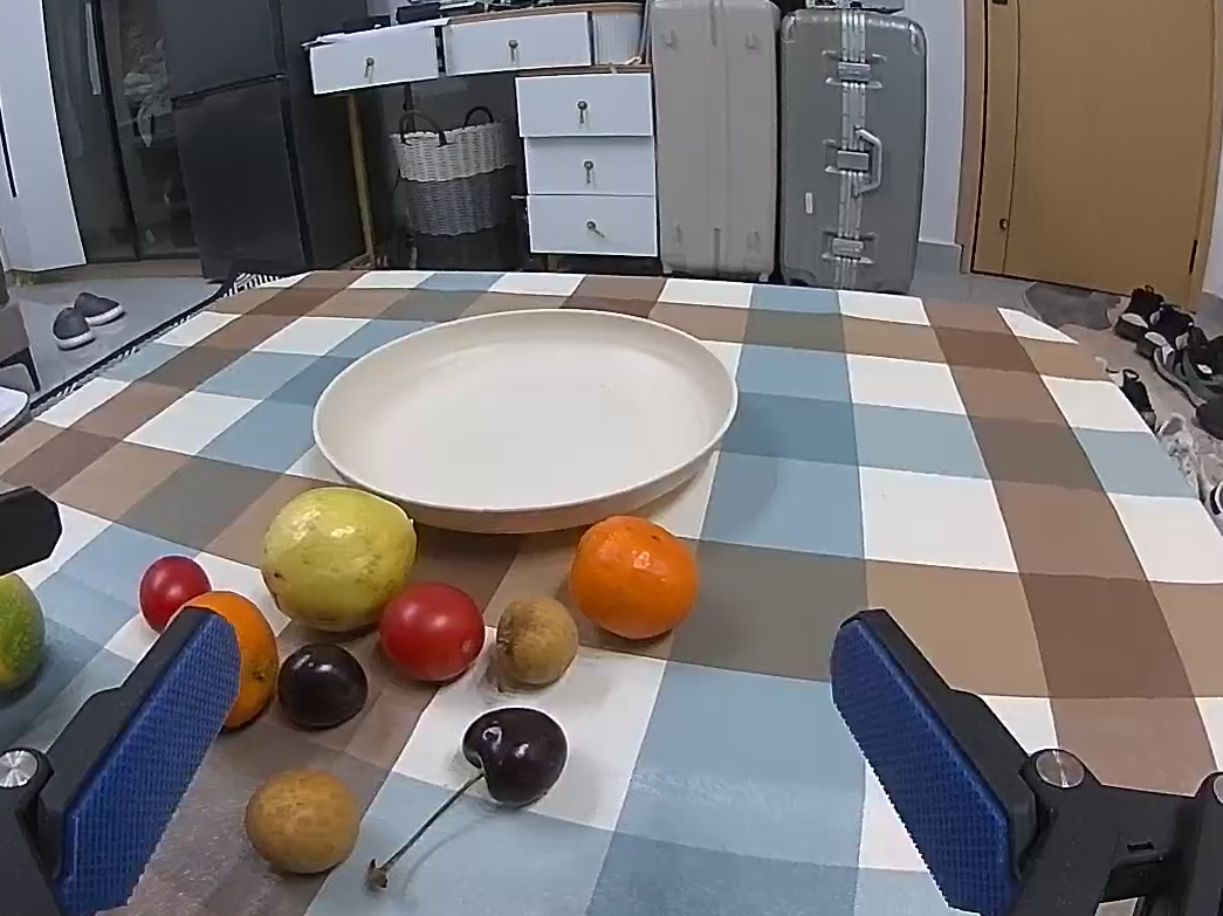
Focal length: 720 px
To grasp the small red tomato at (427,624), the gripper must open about 3 centimeters.
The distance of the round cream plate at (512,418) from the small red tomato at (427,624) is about 16 centimeters.
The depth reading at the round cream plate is 36 centimeters.
